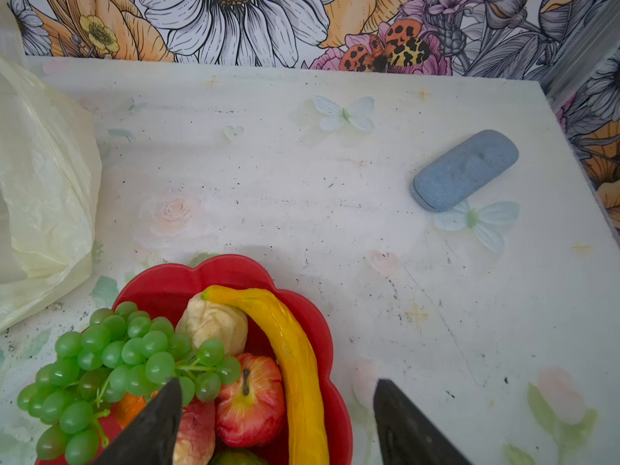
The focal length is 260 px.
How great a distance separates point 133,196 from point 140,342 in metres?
0.249

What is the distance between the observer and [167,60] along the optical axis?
1.655ft

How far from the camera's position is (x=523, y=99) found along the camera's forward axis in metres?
0.499

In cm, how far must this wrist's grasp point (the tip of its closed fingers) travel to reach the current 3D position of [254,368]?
12.5

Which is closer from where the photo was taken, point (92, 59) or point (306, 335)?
point (306, 335)

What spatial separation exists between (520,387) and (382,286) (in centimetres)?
15.4

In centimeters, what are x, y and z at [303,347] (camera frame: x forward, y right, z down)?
(22.6, -0.7, 9.5)

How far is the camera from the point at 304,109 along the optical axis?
1.500 feet

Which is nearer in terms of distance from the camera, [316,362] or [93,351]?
[93,351]

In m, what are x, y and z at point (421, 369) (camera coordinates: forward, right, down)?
(0.277, 0.112, 0.132)

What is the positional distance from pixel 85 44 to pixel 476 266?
2.495ft

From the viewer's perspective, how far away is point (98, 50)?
486mm

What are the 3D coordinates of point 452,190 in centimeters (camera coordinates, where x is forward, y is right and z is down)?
(35.2, 17.3, -4.7)

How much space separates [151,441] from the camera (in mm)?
62

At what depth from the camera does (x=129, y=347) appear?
0.171m

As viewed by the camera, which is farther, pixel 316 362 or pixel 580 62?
pixel 580 62

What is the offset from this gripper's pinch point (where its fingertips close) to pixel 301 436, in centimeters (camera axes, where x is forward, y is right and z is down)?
(9.5, 0.6, 8.6)

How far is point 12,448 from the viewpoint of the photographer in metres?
0.204

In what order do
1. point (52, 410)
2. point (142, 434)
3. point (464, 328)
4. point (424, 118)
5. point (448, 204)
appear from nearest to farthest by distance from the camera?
point (142, 434) → point (52, 410) → point (464, 328) → point (448, 204) → point (424, 118)

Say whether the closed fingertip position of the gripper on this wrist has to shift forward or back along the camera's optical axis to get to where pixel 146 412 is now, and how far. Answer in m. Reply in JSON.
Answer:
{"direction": "back", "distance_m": 0.024}

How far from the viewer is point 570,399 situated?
27.9 cm

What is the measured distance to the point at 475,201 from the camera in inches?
15.23

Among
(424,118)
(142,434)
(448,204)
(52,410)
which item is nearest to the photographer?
(142,434)

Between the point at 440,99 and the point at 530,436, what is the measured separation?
0.449 metres

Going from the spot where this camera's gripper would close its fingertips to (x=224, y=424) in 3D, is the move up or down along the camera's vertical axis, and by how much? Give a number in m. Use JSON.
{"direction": "down", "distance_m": 0.079}

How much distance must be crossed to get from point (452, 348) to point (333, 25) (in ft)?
1.614

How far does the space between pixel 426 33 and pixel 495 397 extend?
51.2 centimetres
